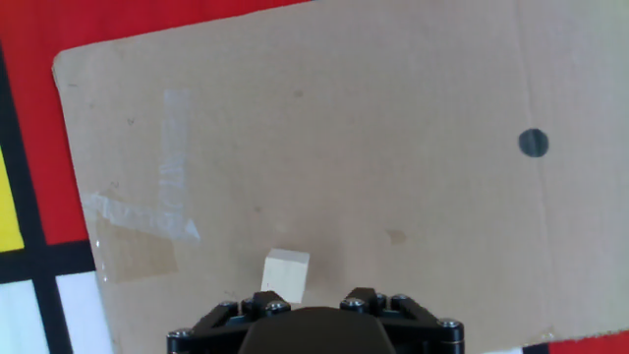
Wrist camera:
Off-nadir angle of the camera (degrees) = 4
